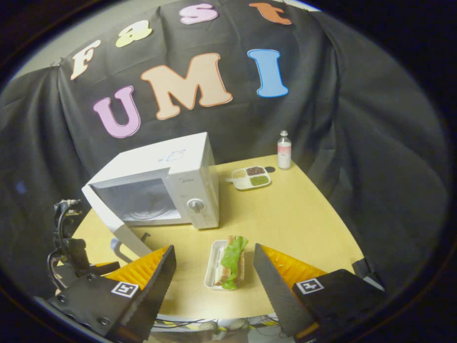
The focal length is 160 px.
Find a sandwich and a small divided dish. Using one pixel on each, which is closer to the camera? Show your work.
Sandwich: at (231, 258), depth ≈ 26.5 cm
Small divided dish: at (250, 177), depth ≈ 65.7 cm
Compare the depths: 26.5 < 65.7
Closer: sandwich
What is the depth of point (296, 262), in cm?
9.8
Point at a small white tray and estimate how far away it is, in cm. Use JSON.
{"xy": [213, 267], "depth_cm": 35.6}
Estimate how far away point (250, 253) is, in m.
0.381
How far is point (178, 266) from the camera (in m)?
0.387
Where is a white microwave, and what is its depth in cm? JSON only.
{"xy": [173, 173], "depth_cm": 36.3}
